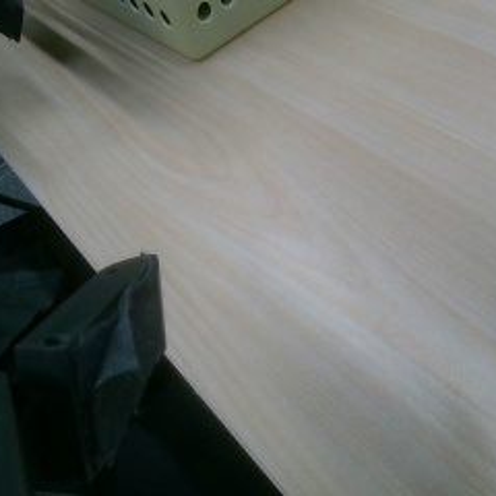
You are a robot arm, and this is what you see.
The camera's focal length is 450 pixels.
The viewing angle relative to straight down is 35°.
